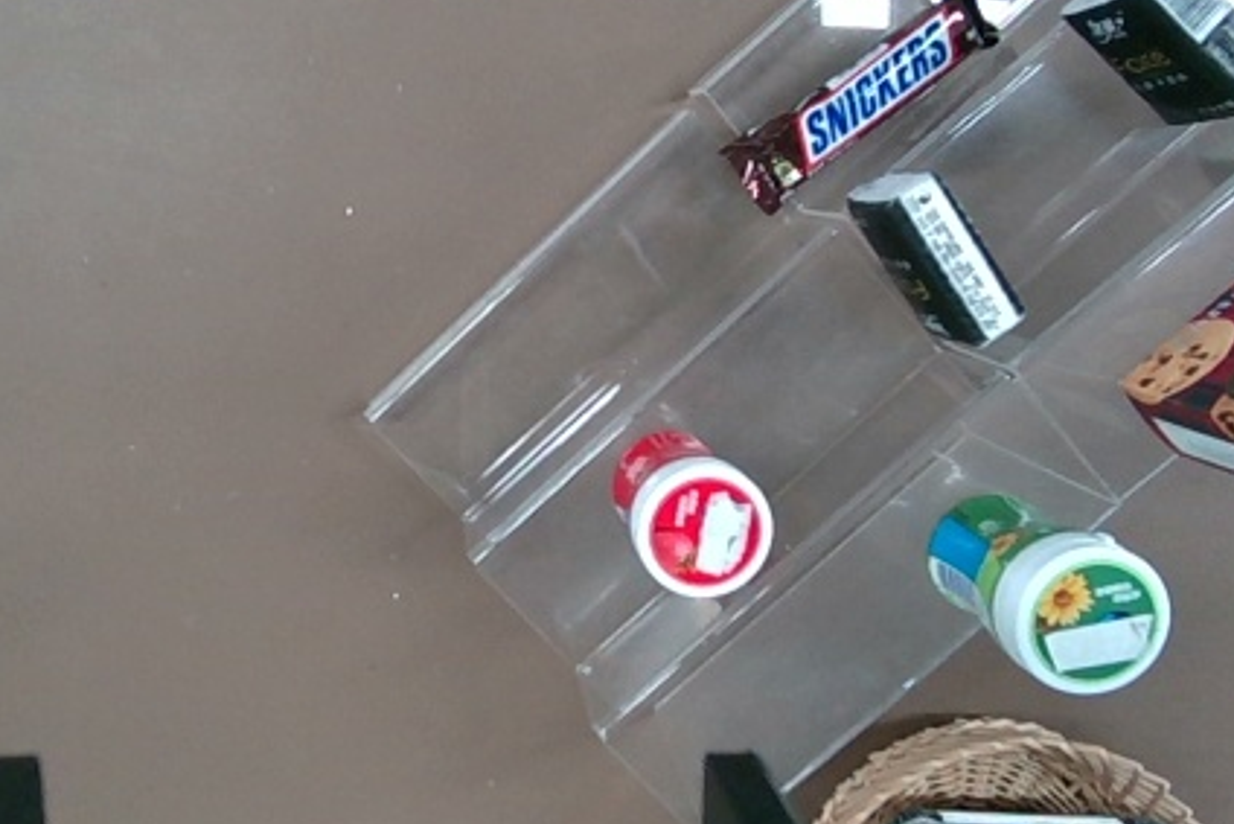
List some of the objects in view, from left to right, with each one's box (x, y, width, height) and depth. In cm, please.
- red-labeled white jar: [611, 428, 163, 169]; 40.6 cm
- green-labeled white jar: [928, 495, 242, 201]; 37.8 cm

